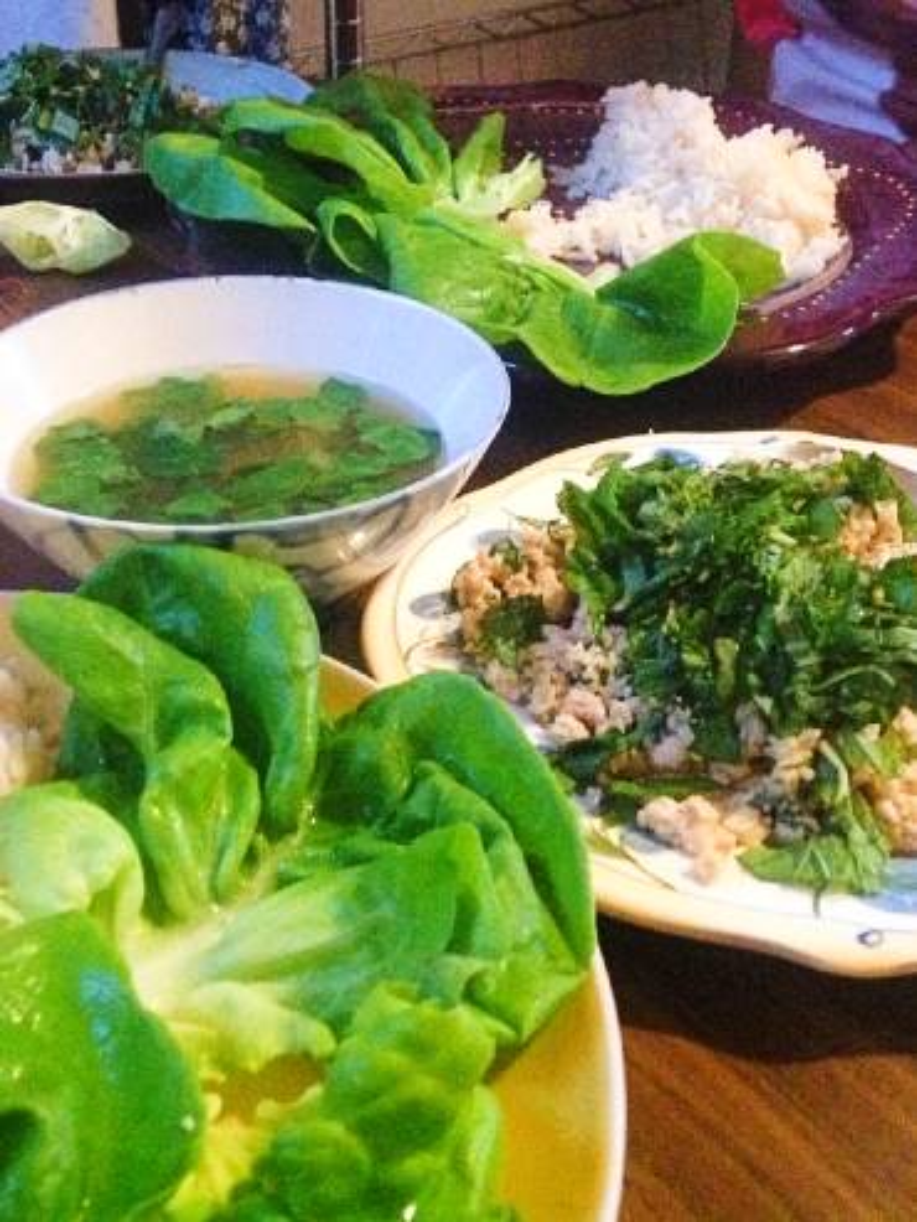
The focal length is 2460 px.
**From the camera, how far is the white steamed rice located at (687,187)?**
Roughly 98.3 cm.

**Where along the depth axis is the clear broth, counting from the camera?**
I'd estimate 74.5 cm.

**State how much farther from the camera the surface at (799,187) is than the surface at (330,1022).**
Estimated 41.0 cm.

**From where this photo was taken, how far away is the surface at (630,801)?**
It's 65.5 cm away.

**Does the green vegetable leaf located at (164,739) lie beyond 100 cm of the camera? True or false?**
False.

**How far off is the surface at (211,710) from whoever took this picture?**
It's 58.4 cm away.

